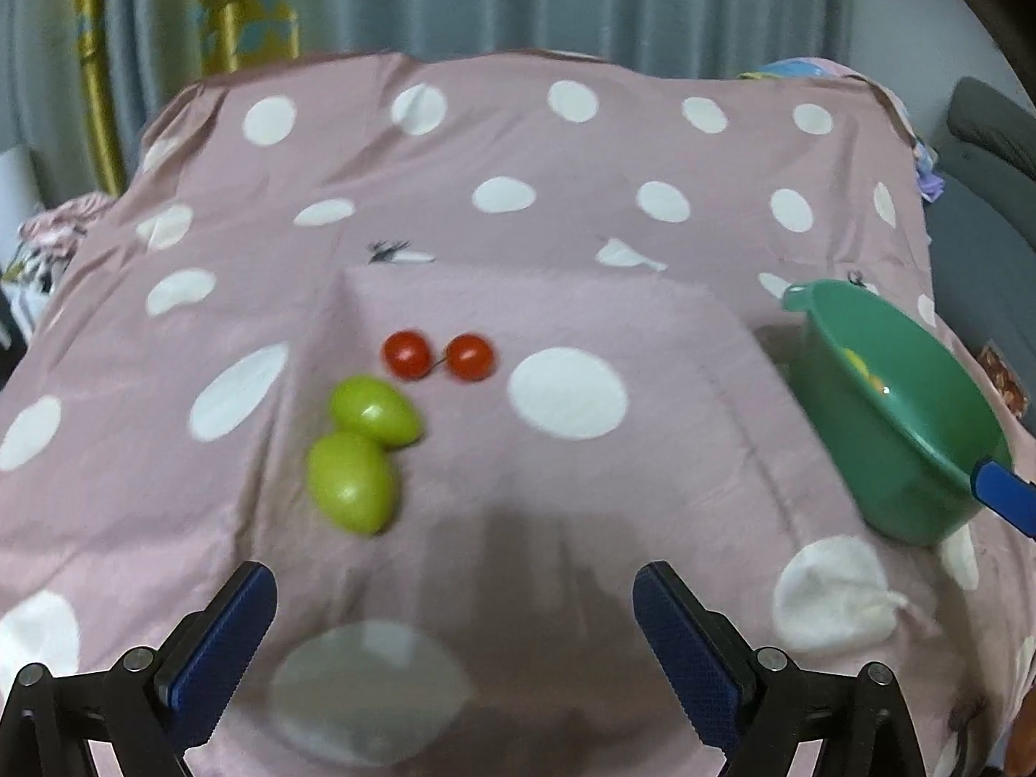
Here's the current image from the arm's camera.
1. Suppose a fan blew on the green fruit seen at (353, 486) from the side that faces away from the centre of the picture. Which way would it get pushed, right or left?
right
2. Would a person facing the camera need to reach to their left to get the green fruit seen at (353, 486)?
no
